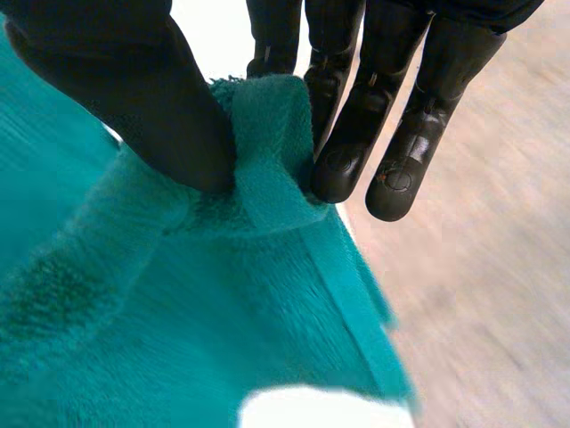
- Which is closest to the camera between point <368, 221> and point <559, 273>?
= point <559, 273>
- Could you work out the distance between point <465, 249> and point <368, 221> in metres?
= 0.176
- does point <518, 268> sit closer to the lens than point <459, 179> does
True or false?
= true
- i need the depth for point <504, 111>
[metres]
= 0.592
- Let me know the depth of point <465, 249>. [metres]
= 0.559
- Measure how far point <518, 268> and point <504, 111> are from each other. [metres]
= 0.269
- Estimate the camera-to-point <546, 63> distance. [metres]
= 0.578
